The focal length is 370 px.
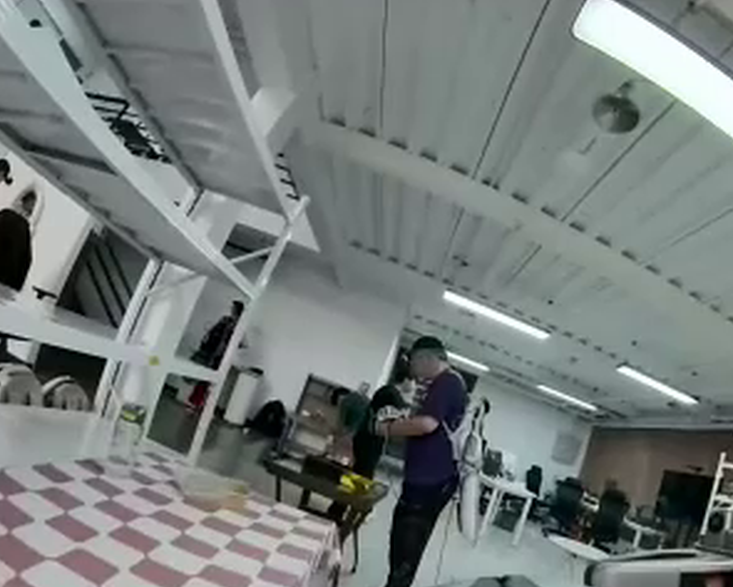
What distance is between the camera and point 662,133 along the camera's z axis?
1.579 metres

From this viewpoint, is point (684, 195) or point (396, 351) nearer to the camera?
point (684, 195)

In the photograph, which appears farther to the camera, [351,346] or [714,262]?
[351,346]

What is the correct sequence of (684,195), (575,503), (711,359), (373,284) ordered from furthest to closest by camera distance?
(373,284), (575,503), (711,359), (684,195)

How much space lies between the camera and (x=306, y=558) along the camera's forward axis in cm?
72.1

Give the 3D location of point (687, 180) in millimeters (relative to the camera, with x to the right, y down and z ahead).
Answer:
(1723, -780, 1684)

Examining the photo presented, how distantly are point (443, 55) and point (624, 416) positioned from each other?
4997 mm

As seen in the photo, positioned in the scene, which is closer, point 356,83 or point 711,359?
point 356,83

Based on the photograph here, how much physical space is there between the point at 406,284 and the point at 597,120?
3833mm

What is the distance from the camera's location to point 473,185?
273.3 centimetres

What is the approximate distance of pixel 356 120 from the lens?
111.60 inches

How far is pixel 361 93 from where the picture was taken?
8.409 feet

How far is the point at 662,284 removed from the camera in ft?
7.917

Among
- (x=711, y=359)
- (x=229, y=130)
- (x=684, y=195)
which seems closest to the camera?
(x=229, y=130)

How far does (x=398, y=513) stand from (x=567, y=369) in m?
3.655

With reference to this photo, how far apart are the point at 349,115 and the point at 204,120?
59.86 inches

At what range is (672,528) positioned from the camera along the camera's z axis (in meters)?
2.969

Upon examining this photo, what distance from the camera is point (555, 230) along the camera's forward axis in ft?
8.509

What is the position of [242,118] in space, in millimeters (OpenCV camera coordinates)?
(-440, -601, 1357)

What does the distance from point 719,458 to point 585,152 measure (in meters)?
4.269

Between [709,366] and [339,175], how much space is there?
4413mm

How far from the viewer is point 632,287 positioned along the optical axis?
2.448 m

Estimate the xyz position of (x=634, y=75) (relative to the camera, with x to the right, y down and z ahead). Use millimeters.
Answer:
(1142, -1129, 1461)
